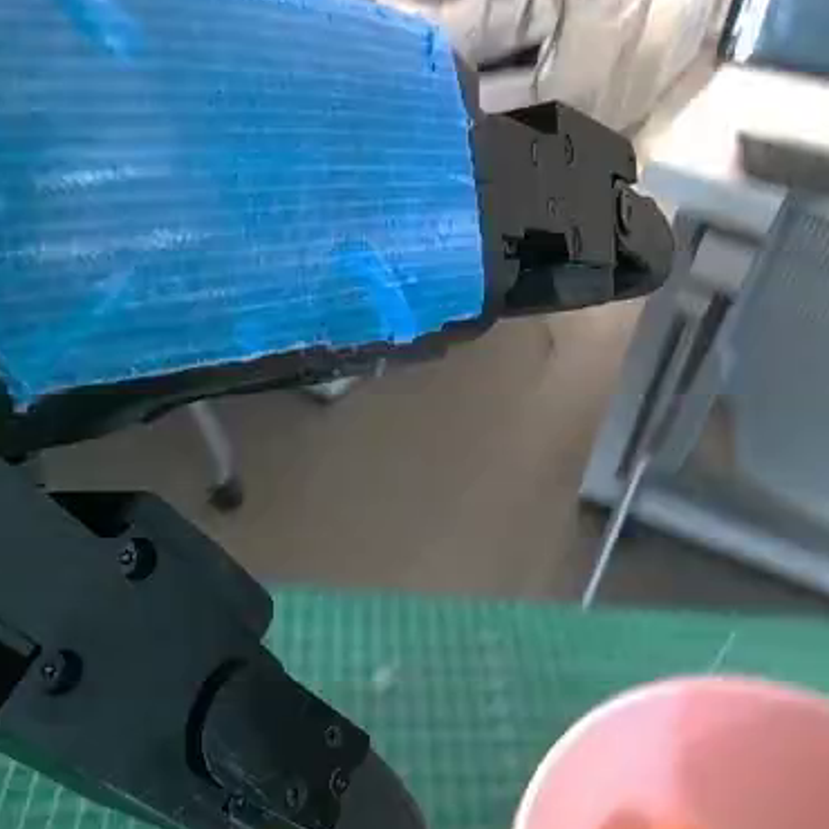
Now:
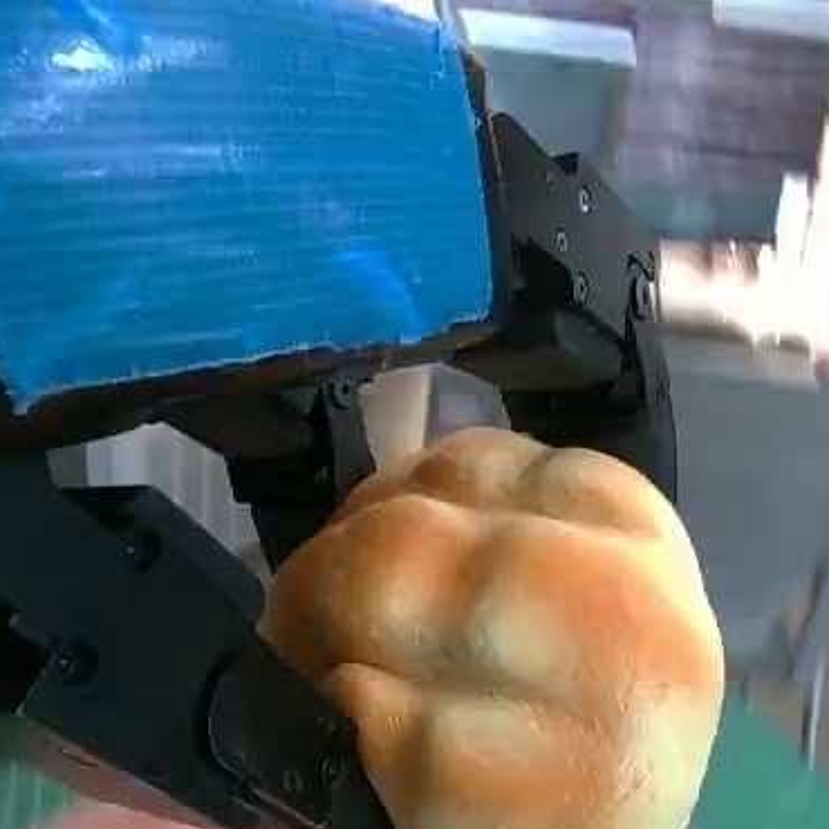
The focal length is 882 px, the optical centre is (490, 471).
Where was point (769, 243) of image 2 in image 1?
out of view
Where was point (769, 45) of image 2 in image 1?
out of view
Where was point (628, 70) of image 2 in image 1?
out of view
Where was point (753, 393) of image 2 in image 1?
out of view
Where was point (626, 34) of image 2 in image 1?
out of view
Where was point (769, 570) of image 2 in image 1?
out of view
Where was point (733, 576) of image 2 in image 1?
out of view
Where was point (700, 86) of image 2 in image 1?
out of view
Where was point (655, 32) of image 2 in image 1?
out of view
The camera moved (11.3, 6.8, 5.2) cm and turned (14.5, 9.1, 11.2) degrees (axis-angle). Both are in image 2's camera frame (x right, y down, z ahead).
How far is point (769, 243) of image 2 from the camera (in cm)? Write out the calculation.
Match in image 1: out of view, so can't triangulate
Estimated depth: about 124.9 cm
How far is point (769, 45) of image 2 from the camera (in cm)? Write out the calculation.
Match in image 1: out of view, so can't triangulate
Estimated depth: about 115.1 cm
